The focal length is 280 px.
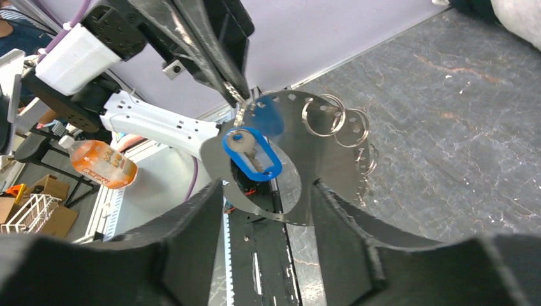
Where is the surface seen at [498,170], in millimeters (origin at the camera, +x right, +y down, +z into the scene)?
(330, 24, 393)

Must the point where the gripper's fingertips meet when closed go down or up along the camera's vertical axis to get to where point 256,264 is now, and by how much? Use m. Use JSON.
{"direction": "down", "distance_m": 0.177}

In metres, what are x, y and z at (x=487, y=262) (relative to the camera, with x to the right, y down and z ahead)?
(0.025, 0.013, 0.032)

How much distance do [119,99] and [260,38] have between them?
14.84 inches

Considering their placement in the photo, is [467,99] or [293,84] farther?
[293,84]

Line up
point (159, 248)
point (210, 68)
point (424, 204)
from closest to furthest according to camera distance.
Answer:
point (159, 248) < point (210, 68) < point (424, 204)

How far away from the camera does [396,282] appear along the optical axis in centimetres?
5.2

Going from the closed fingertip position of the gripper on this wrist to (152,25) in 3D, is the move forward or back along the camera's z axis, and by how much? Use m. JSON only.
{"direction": "forward", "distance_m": 0.046}

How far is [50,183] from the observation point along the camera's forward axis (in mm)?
2479

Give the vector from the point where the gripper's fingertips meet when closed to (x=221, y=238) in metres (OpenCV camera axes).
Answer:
(-0.094, 0.151, 0.400)

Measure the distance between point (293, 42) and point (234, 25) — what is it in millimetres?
551

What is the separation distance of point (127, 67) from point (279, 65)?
39.3 centimetres

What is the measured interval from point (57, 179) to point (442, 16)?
316.6cm

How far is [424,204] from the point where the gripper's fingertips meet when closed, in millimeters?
359

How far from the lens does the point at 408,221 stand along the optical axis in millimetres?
411

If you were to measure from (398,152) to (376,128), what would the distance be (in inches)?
2.73

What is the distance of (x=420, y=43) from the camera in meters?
0.601

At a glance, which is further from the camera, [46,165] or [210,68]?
[46,165]

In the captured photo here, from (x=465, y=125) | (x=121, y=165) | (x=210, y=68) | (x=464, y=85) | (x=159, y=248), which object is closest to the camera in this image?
(x=159, y=248)

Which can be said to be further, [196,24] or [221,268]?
[221,268]

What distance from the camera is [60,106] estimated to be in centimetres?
43.1

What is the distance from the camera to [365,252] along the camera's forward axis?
62 millimetres

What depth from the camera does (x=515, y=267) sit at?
0.100ft

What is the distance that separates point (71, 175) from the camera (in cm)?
251.2

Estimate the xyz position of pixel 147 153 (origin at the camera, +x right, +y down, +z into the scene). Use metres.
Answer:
(-0.383, -0.002, 0.862)

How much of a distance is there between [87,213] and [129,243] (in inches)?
107.47

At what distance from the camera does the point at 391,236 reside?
73mm
